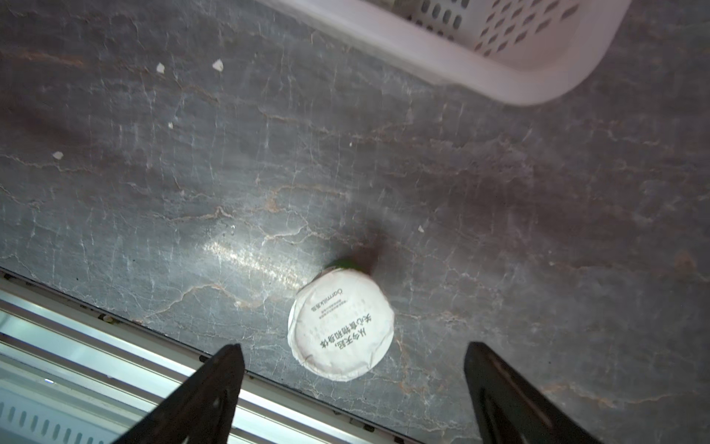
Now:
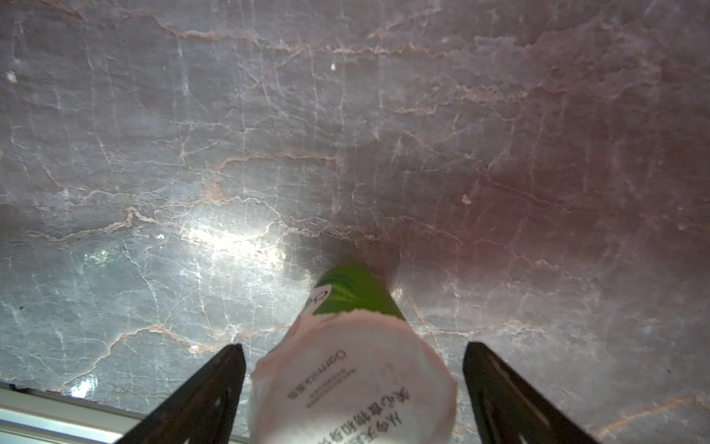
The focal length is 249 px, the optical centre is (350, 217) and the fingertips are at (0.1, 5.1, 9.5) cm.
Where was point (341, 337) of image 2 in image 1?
[341, 282]
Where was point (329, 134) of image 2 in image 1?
[343, 180]
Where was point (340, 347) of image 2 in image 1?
[340, 287]
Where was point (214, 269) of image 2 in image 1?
[262, 251]
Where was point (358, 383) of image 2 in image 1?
[346, 309]
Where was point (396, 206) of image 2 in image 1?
[378, 227]
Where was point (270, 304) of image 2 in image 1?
[292, 279]
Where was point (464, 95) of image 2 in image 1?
[422, 169]
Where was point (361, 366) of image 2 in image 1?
[349, 299]
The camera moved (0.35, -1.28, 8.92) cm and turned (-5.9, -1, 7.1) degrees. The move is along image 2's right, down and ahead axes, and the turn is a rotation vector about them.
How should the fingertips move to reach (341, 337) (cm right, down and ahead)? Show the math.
In image 1: (341, 282)
Lens distortion: small
Corrected for the turn = (341, 282) rotated by (5.9, 1, -7.1) degrees = (352, 256)
Parallax in y = 256 − 337 = -81 px
Pixels from centre = 256 − 217 = 39 px
Depth = (focal length × move down − pixels from centre × move ahead) / parallax = (249 × (-1.28) − 39 × 8.92) / (-81) = (-318.72 − 347.88) / (-81) = -666.6 / (-81) = 8.2 cm
Right of the camera ≈ -0.3 cm
Down from the camera ≈ 3.7 cm
From the fingertips = (right, down, depth) − fingertips = (-0.3, 3.7, 8.2) − (0.1, 5.1, 9.5) = (-0.4, -1.4, -1.3) cm
Between the fingers? maybe
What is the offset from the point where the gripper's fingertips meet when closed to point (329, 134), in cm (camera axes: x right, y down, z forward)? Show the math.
In image 1: (343, 180)
Lens distortion: small
Corrected for the turn = (343, 180) rotated by (5.9, 1, -7.1) degrees = (341, 154)
Parallax in y = 154 − 134 = 20 px
Pixels from centre = 154 − 217 = -63 px
Depth = (focal length × move down − pixels from centre × move ahead) / parallax = (249 × (-1.28) − (-63) × 8.92) / 20 = (-318.72 − (-561.96)) / 20 = 243.24 / 20 = 12.2 cm
Right of the camera ≈ -1.1 cm
Down from the camera ≈ -3.8 cm
From the fingertips = (right, down, depth) − fingertips = (-1.1, -3.8, 12.2) − (0.1, 5.1, 9.5) = (-1.2, -8.9, 2.7) cm
Between the fingers? no
